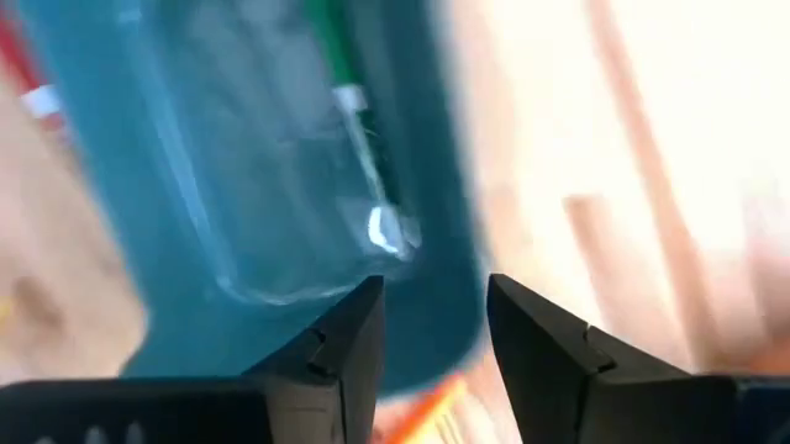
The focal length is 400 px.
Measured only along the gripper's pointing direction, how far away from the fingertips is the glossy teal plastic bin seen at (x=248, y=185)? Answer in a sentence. Looking down the gripper's axis, the fingertips are behind the glossy teal plastic bin seen at (x=248, y=185) by 10.5 cm.
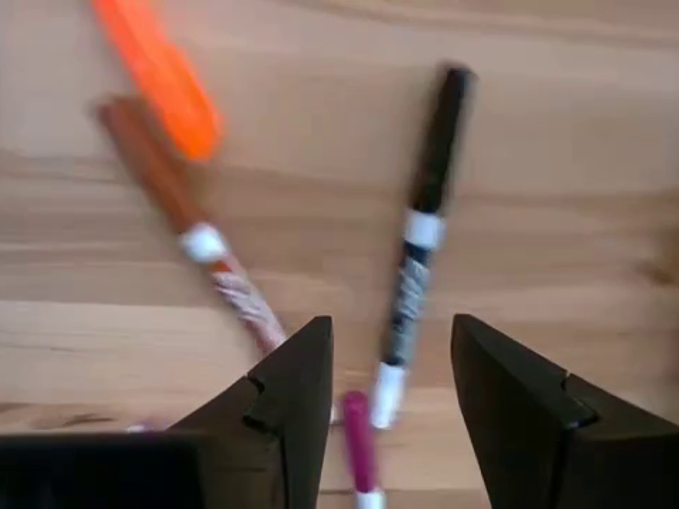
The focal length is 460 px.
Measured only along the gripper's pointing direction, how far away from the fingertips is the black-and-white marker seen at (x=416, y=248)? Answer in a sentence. Looking down the gripper's axis, the fingertips are behind the black-and-white marker seen at (x=416, y=248) by 5.9 cm.
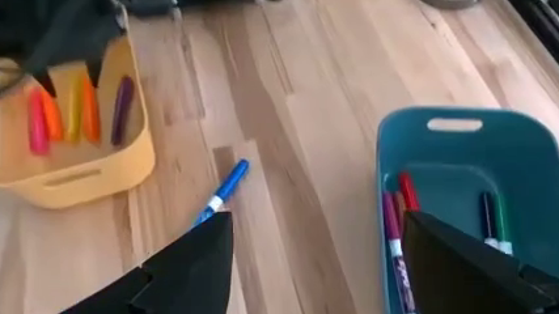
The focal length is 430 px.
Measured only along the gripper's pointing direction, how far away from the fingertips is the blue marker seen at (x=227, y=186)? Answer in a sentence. Looking down the gripper's axis, the fingertips are behind the blue marker seen at (x=227, y=186) by 27.0 cm.
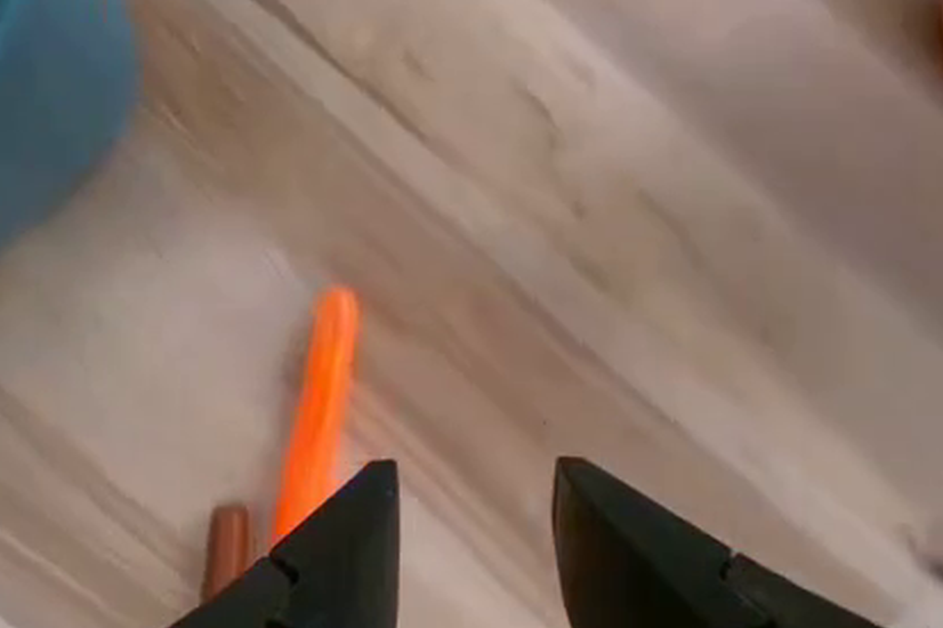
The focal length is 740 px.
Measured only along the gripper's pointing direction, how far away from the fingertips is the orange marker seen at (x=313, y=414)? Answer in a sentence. Looking down the gripper's axis, the fingertips are behind the orange marker seen at (x=313, y=414) by 8.0 cm.
